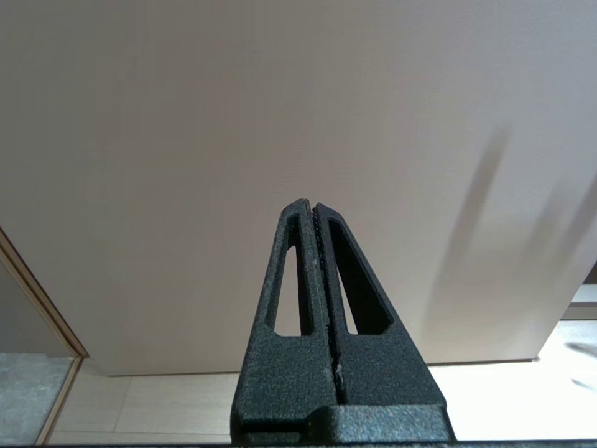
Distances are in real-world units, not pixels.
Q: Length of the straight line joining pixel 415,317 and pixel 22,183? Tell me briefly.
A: Roughly 68.1 cm in a straight line.
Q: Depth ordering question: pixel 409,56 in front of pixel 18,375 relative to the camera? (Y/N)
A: Y.
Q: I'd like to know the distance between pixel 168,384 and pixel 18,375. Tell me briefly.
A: 36.1 cm or so.
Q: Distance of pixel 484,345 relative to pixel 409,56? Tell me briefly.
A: I'd say 60.8 cm.
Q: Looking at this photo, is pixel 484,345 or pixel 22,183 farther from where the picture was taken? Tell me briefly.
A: pixel 484,345
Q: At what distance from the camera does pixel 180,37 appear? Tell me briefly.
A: It's about 44.1 cm away.
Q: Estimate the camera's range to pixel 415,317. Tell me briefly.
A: Its depth is about 75.8 cm.
